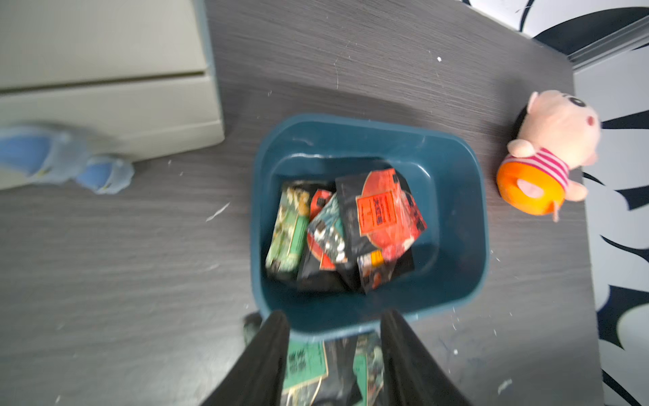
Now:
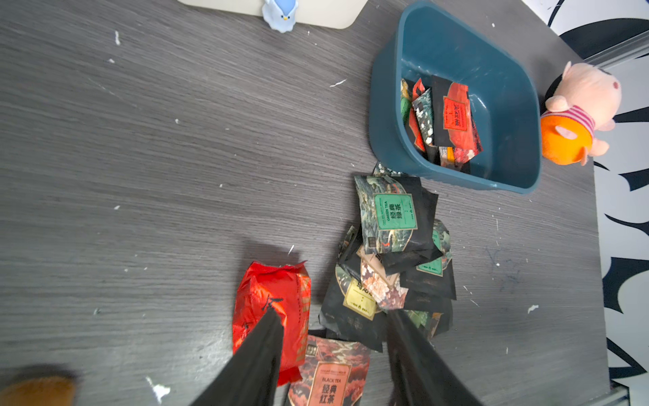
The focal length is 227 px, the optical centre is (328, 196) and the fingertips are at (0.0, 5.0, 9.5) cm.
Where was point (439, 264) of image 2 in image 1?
[365, 395]
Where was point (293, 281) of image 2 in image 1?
out of view
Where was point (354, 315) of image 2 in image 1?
out of view
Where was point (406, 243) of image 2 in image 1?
[312, 398]
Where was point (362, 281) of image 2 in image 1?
out of view
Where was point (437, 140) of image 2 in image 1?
[352, 252]
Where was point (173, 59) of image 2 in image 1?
out of view
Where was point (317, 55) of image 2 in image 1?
[184, 188]
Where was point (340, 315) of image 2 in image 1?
out of view
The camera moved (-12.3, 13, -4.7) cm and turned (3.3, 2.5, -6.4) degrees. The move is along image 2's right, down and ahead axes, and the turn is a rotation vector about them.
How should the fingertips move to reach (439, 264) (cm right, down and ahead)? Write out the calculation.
Same point in image 1: (365, 395)
Lens distortion: small
Without the rotation = (365, 395) rotated by (-3.3, -2.5, 6.4) degrees = (332, 421)
Parallax in y = 421 - 264 = 157 px
Pixels from centre = 421 - 196 = 225 px
Depth = (focal length * move down - pixels from centre * move ahead) / parallax = (227 * 13 - 225 * (-4.7)) / 157 = (2951 - (-1057.5)) / 157 = 4008.5 / 157 = 25.5 cm
Right of the camera ≈ 12.5 cm
Down from the camera ≈ 7.1 cm
Offset = (right, down, depth) - fingertips = (12.5, 7.1, 25.5) - (0.0, 5.0, 9.5) = (12.5, 2.1, 16.0) cm
Between the fingers? no
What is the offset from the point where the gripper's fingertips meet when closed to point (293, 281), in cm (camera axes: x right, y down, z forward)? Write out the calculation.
Same point in image 1: out of view, so can't triangulate
Estimated depth ≈ 18.6 cm
Right of the camera ≈ -2.9 cm
Down from the camera ≈ 6.5 cm
Offset = (right, down, depth) - fingertips = (-2.9, 6.5, 18.6) - (0.0, 5.0, 9.5) = (-2.9, 1.5, 9.1) cm
Between the fingers? no
